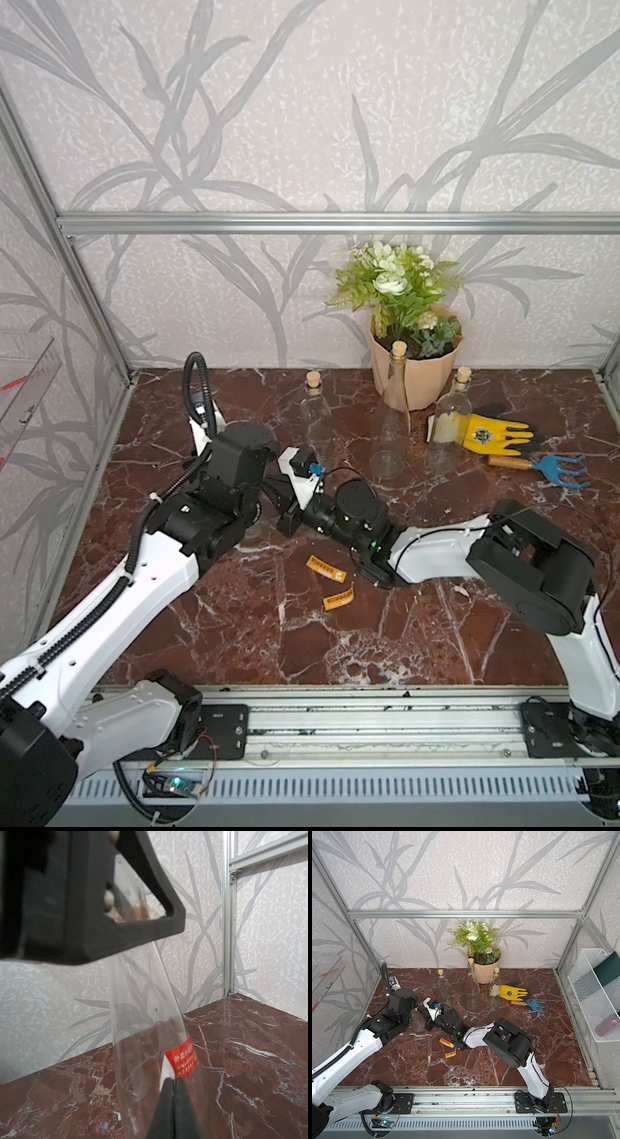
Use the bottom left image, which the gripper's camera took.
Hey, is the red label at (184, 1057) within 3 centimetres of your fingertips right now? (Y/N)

Y.

